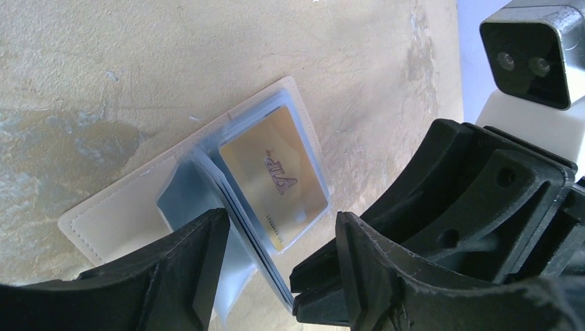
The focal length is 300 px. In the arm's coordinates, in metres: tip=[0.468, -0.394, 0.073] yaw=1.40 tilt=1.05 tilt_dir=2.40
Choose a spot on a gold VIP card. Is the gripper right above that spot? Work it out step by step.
Gold VIP card: at (265, 156)
Where the gripper would land: (241, 207)
Offset right in the picture ≈ 0.018 m
Offset up in the picture ≈ 0.030 m
Picture right, in the arm's axes = (cos(yaw), sin(yaw)) = (cos(1.40), sin(1.40)) = (0.170, 0.985)
Picture up, in the arm's axes = (-sin(yaw), cos(yaw)) = (-0.985, 0.170)
Move = offset right · picture right + offset up · picture up = 0.018 · (0.170, 0.985) + 0.030 · (-0.985, 0.170) = (-0.026, 0.023) m
Target = tip + move = (0.468, -0.394) + (-0.026, 0.023) = (0.442, -0.371) m
Distance to move = √((-0.026)² + 0.023²) = 0.035 m
Lined up (within 0.02 m)? 0.035 ≥ 0.02, so no
